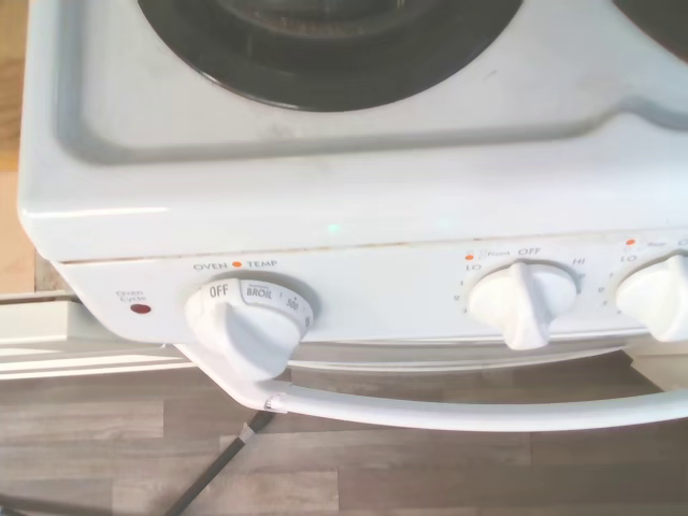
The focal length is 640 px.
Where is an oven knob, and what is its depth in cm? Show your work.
Pixel: (249, 318)
Edge pixels: (218, 355), (278, 285)
Span in pixels = sqrt((278 - 218)^2 + (355 - 285)^2) = 92 px
True span: about 4.3 cm
Depth = focal length * true span / span in pixels = 640 * 4.3 / 92 = 29.9 cm
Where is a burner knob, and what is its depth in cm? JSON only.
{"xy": [524, 304], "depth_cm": 28.7}
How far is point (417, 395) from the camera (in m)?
1.183
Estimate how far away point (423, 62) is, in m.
0.277
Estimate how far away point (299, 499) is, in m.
1.150
